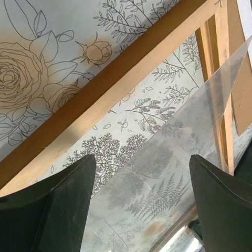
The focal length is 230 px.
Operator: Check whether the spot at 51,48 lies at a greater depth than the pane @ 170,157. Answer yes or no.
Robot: No
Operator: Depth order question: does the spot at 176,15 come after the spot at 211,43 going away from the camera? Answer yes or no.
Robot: No
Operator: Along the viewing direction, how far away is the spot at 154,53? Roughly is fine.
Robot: ~6 inches
